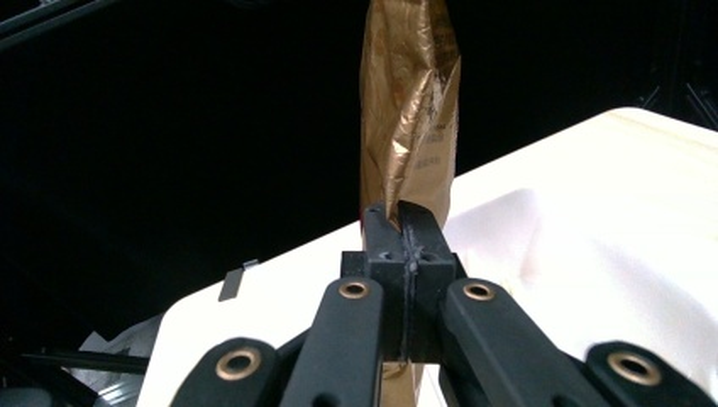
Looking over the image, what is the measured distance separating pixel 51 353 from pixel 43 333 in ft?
0.222

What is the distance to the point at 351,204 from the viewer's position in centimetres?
103.8

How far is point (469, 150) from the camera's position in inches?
41.63

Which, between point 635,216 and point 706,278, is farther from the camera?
point 635,216

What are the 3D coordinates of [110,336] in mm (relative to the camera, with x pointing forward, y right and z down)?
(1228, -832, 448)

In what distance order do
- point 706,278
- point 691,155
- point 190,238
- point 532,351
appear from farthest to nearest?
point 190,238
point 691,155
point 706,278
point 532,351

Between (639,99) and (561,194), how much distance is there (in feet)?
3.623

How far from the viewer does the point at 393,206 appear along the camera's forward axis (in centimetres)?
9.5

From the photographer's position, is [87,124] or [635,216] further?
[87,124]

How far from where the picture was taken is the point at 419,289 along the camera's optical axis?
0.253ft

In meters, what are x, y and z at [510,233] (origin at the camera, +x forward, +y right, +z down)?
(0.261, 0.108, 0.021)

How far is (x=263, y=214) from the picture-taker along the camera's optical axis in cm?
102.2

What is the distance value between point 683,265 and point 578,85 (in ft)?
2.961

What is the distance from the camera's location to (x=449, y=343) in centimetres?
7.3

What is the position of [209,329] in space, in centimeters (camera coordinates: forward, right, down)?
(37.8, -15.4, 13.0)

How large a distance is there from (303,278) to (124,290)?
39.68 inches

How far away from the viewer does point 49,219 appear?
95.9 cm

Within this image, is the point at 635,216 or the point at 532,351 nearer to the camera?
the point at 532,351

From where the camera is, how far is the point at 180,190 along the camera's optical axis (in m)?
0.957

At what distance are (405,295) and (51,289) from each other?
4.558 ft

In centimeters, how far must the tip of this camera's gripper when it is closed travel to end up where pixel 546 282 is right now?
21.1

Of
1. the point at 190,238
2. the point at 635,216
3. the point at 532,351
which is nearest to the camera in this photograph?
the point at 532,351

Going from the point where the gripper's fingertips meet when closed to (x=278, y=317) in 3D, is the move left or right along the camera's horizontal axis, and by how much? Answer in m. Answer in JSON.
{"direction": "left", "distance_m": 0.086}

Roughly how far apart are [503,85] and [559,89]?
0.547 ft

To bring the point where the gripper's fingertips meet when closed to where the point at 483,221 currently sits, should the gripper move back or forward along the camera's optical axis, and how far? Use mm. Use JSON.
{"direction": "forward", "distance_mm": 141}

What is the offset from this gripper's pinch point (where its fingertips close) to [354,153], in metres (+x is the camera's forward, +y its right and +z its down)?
(0.843, -0.018, -0.135)

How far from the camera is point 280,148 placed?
92.3 cm
